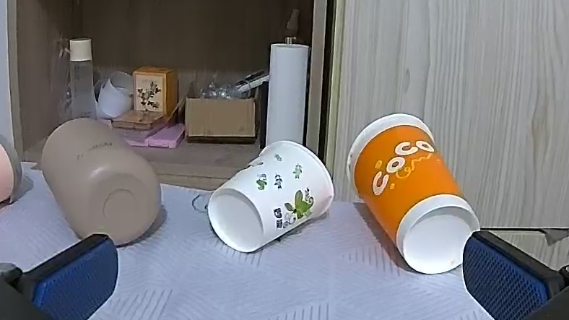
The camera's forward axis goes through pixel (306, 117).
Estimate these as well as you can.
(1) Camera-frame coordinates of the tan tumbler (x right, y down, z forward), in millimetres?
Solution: (-126, 52, 353)
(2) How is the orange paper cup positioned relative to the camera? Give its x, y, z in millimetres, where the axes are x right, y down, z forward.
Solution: (80, 42, 399)
